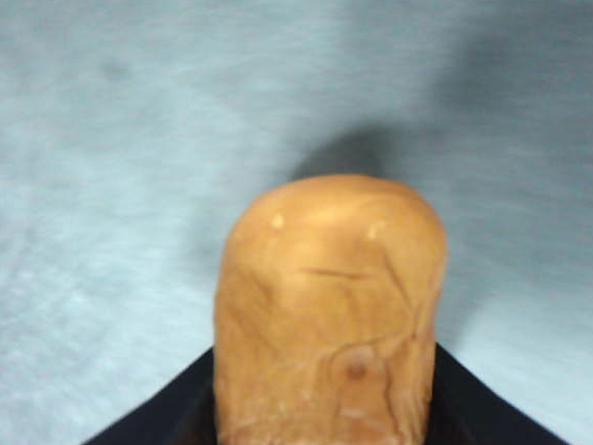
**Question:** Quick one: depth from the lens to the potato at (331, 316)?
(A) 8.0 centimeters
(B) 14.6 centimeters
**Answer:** A

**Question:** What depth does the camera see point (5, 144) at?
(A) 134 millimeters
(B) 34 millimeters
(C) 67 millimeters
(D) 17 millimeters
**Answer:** A

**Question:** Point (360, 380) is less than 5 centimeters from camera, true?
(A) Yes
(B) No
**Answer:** B

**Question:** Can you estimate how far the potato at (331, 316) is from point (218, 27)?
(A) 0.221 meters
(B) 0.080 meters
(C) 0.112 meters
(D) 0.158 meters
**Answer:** B

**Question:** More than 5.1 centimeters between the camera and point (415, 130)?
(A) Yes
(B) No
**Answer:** A

